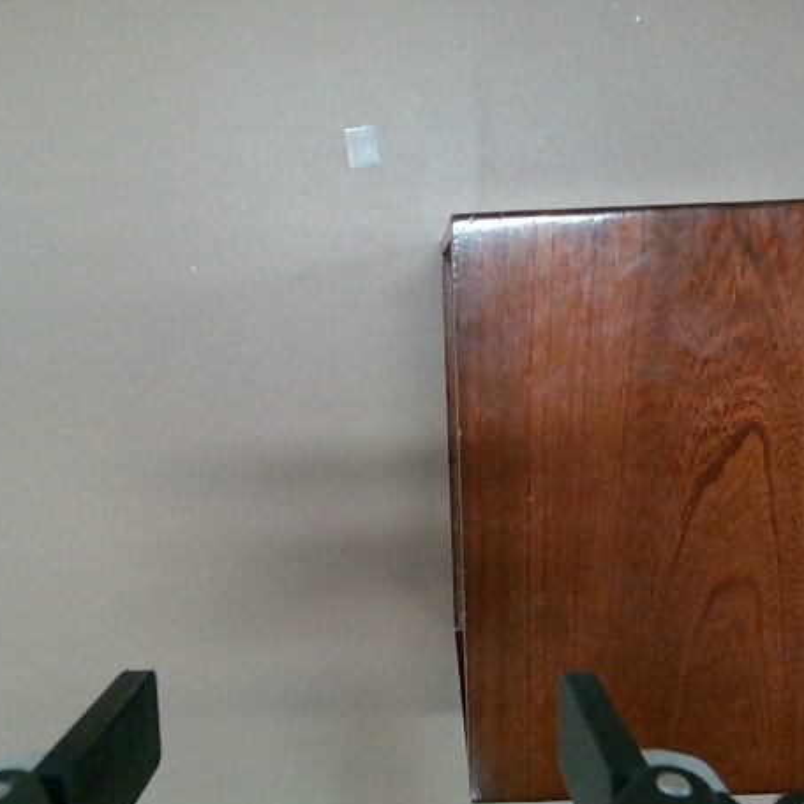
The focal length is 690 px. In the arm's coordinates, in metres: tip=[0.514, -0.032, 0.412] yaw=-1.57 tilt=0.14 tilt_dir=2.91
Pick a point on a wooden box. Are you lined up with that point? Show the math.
Wooden box: pixel (692, 390)
Going straight down, the gripper lands at: (405, 391)
Gap right in the picture ≈ 0.158 m
Gap up in the picture ≈ 0.034 m
Picture right, in the arm's axes = (cos(yaw), sin(yaw)) = (cos(-1.57), sin(-1.57)) = (0.001, -1.000)
Picture up, in the arm's axes = (-sin(yaw), cos(yaw)) = (1.000, 0.001)
Move = gap right × picture right + gap up × picture up = 0.158 × (0.001, -1.000) + 0.034 × (1.000, 0.001) = (0.034, -0.158) m
Goal = tip + move = (0.514, -0.032) + (0.034, -0.158) = (0.548, -0.190) m
Length of the move = √(0.034² + (-0.158)²) = 0.162 m
Lined up (within 0.02 m)? 0.162 ≥ 0.02, so no
